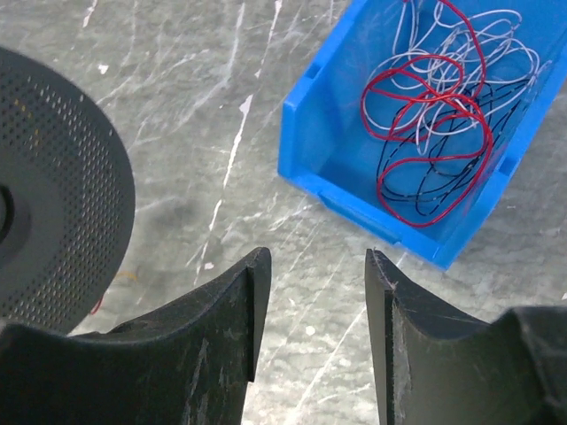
### From the wrist camera's view, if the gripper slides right, is it moving away from or toward the grey perforated spool?
Away from

### From the camera's view, if the gripper moved a little rightward, would the space between it and the grey perforated spool get smaller or larger?
Larger

